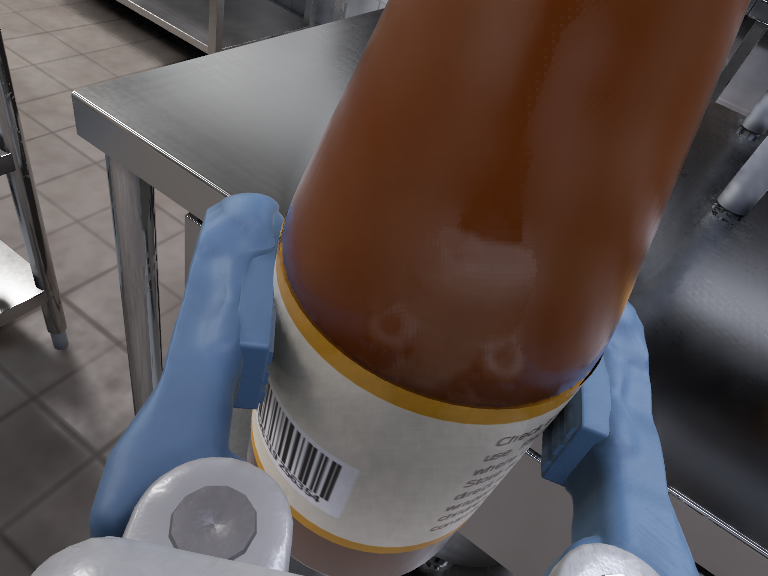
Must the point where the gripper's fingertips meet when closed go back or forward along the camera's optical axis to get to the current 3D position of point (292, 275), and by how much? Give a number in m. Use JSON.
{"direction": "back", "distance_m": 0.037}

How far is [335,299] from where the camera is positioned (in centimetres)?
7.8

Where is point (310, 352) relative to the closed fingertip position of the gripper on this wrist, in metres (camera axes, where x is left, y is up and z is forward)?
(0.020, -0.011, -0.037)

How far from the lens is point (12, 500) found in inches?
39.84

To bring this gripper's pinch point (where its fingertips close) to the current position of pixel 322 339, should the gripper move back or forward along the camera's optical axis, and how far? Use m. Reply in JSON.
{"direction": "back", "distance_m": 0.041}

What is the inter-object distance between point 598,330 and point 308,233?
44mm

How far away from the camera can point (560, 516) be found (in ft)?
1.196

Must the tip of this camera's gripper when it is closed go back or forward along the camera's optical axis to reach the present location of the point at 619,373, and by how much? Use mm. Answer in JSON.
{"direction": "back", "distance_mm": 19}

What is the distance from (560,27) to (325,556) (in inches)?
4.46

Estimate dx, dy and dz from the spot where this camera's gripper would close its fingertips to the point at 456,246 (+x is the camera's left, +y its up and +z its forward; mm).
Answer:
(0, 4, -56)

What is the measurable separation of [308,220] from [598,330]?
0.044m

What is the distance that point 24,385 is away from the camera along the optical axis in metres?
1.168

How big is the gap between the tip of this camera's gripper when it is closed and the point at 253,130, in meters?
0.365

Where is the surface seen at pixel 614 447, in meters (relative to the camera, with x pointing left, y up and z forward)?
(-0.037, -0.026, 0.089)

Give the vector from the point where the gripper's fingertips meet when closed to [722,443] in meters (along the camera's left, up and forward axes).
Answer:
(-0.195, -0.094, 0.211)

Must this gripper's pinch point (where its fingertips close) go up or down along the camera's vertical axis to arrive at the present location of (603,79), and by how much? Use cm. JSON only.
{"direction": "up", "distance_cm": 2.0}

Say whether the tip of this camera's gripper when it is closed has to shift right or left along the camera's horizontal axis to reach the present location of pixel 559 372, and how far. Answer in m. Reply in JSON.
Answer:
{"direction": "right", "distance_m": 0.017}

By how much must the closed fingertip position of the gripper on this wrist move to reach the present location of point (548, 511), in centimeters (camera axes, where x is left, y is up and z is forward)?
(-10.1, -14.9, 24.6)

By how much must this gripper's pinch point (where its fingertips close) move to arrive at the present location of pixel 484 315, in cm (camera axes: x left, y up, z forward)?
(-0.4, -0.4, -5.3)

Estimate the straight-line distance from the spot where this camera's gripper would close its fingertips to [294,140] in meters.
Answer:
0.358
